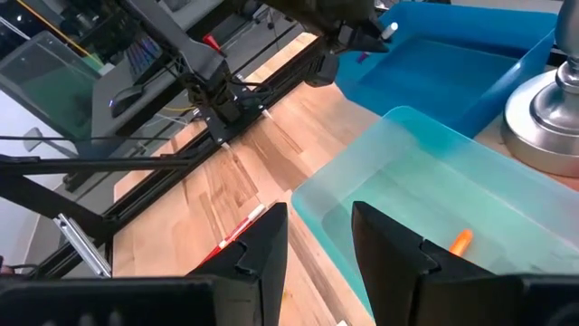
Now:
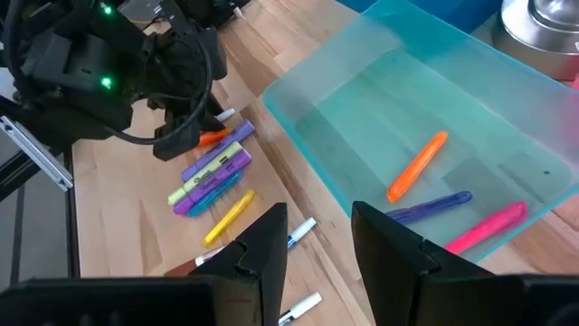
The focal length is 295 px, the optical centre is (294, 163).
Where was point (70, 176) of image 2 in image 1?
[108, 267]
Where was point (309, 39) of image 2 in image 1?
[331, 137]
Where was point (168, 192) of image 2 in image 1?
hidden
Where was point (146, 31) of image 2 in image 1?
[185, 129]
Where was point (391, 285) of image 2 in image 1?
on the gripper
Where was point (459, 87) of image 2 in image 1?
[477, 184]
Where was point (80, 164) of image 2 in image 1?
[120, 254]
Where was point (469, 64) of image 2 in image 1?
[483, 166]
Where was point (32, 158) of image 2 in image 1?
[77, 249]
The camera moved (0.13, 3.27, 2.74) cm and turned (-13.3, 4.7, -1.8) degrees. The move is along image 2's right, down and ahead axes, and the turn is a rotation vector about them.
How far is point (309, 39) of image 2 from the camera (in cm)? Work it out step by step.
In image 1: (331, 137)
Lens distortion: small
With the camera's turn undone = (331, 137) rotated by (13.3, -4.7, 1.8) degrees = (310, 67)
Shift in y = 67 − 39 = 28 px
Pixels from centre = 67 − 163 = -96 px
Depth = (focal length × move down − pixels from centre × move ahead) / shift = (295 × 3.27 − (-96) × 2.74) / 28 = (964.65 − (-263.04)) / 28 = 1227.69 / 28 = 43.8 cm
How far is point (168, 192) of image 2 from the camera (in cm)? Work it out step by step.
In image 1: hidden, so can't triangulate
Estimated depth ≈ 41.1 cm
